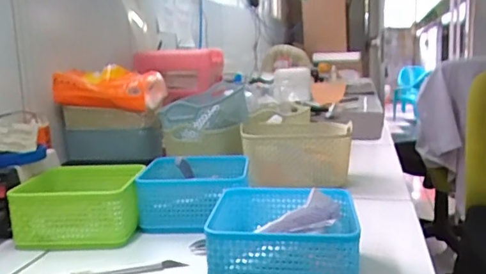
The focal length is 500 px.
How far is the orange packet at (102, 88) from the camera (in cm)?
83.6
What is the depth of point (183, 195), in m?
0.602
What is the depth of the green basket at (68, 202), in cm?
59.9
